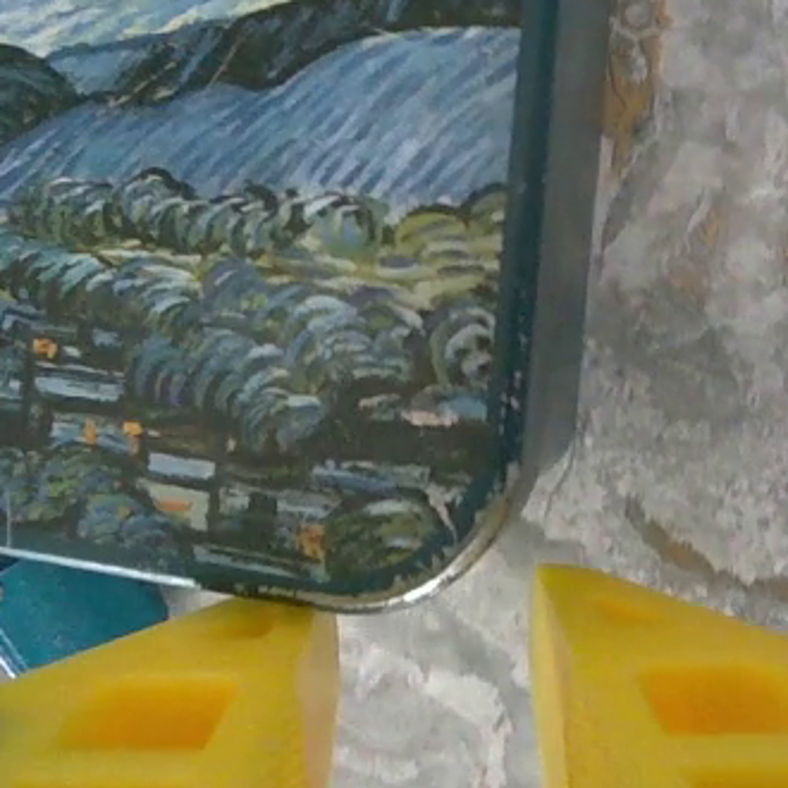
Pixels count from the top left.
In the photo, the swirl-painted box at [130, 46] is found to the left of the gripper.
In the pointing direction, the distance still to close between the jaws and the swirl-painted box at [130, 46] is 0.7 inches.
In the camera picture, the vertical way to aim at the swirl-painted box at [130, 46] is up.
